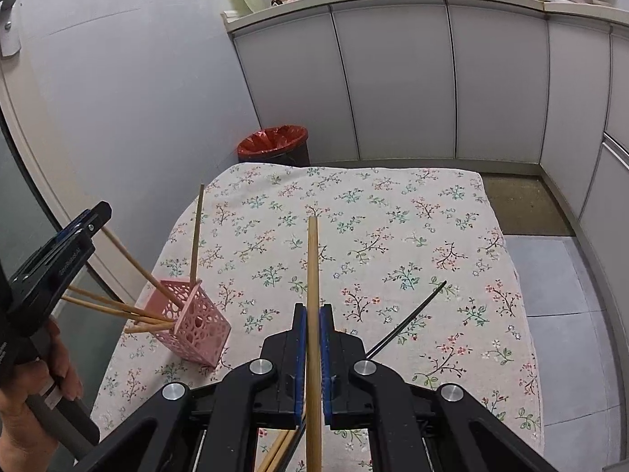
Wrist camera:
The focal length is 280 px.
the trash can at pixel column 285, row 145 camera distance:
85.2 cm
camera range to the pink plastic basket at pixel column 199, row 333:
30.6 cm
